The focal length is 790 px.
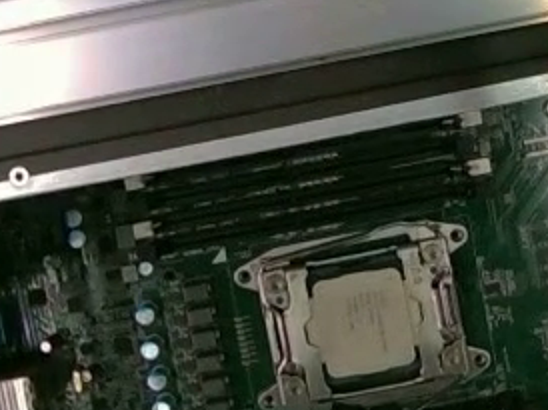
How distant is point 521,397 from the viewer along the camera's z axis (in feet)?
1.147

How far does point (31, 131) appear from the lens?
0.652 feet

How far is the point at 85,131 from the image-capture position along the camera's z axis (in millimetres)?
198

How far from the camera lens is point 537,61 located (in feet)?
0.626

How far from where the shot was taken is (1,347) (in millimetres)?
353

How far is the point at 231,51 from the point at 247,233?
0.085 metres

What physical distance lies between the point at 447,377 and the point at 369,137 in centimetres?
11.0

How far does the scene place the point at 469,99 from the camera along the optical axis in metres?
0.193

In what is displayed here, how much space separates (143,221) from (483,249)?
0.147 metres

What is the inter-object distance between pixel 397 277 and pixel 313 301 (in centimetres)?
3.7

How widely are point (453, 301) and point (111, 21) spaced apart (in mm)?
199

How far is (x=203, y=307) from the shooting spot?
34.8 centimetres

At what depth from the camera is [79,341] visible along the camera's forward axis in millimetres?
357

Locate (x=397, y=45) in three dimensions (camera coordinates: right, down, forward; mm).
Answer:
(57, -74, 358)

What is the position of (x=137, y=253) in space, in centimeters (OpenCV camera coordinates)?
(-5.9, 2.0, 35.1)

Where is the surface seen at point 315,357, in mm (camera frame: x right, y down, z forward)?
(18, 65, 347)

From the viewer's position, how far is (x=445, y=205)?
344 mm

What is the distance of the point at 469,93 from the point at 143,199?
7.22 inches
